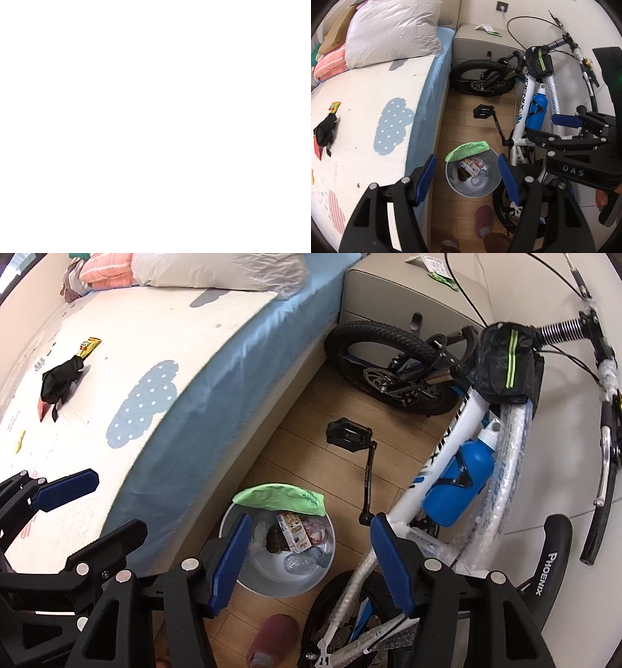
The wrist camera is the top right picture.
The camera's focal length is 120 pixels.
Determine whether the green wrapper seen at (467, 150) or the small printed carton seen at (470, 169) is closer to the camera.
green wrapper
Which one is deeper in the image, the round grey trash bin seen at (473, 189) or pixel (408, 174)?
round grey trash bin seen at (473, 189)
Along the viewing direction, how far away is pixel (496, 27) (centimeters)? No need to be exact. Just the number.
71
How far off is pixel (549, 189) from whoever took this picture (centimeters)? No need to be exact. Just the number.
6
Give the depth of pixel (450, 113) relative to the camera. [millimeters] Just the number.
854
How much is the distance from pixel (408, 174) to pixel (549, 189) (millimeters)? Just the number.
249
